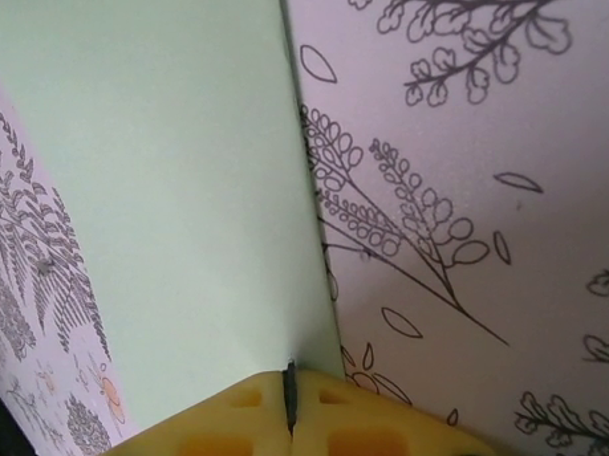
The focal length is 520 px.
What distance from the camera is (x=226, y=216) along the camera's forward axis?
3.45 inches

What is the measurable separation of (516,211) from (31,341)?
0.786ft

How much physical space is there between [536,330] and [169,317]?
0.082m

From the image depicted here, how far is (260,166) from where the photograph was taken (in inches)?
3.10

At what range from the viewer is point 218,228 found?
0.297 ft

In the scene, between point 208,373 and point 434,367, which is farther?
point 208,373

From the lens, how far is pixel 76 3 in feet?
0.319

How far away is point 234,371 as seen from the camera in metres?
0.106

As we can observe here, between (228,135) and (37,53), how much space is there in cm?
7.3

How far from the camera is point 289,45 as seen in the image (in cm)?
6.9

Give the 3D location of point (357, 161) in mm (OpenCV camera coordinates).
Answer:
(7, -9, 69)

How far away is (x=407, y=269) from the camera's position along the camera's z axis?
0.227 feet

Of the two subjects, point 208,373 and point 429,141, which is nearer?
point 429,141

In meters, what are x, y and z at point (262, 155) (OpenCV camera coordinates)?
(-0.006, -0.011, 0.078)

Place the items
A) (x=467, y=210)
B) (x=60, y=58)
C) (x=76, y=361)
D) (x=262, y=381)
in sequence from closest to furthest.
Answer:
(x=467, y=210)
(x=262, y=381)
(x=60, y=58)
(x=76, y=361)

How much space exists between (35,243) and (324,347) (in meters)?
0.139

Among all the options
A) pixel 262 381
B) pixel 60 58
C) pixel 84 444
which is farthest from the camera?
pixel 84 444

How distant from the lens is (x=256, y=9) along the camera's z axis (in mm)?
70

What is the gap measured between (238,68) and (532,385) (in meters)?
0.057

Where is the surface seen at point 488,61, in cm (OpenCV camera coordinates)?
(1.9, -1.7, 5.2)

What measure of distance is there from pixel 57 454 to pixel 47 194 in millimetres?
188

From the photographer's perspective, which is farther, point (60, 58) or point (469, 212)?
point (60, 58)

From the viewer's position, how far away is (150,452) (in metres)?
0.066
